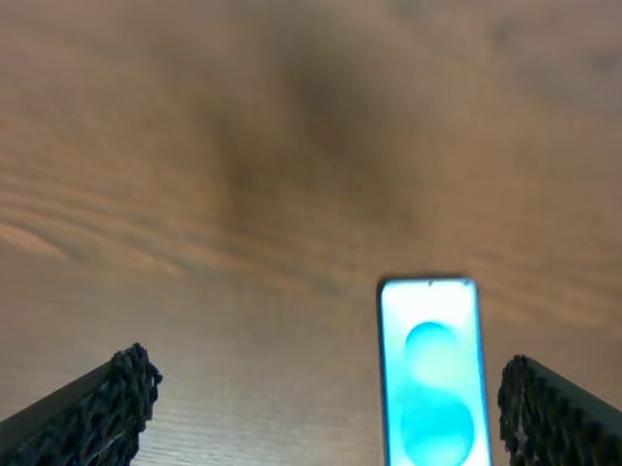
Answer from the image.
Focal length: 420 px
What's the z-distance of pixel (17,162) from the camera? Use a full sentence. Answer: The camera sees pixel (17,162) at a depth of 272 mm.
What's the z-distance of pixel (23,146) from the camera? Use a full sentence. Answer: The camera sees pixel (23,146) at a depth of 274 mm.
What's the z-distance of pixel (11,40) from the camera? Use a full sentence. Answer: The camera sees pixel (11,40) at a depth of 284 mm.
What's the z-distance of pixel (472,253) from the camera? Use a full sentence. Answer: The camera sees pixel (472,253) at a depth of 318 mm.
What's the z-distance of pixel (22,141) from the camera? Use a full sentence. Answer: The camera sees pixel (22,141) at a depth of 275 mm.
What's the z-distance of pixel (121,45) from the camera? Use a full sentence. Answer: The camera sees pixel (121,45) at a depth of 297 mm.
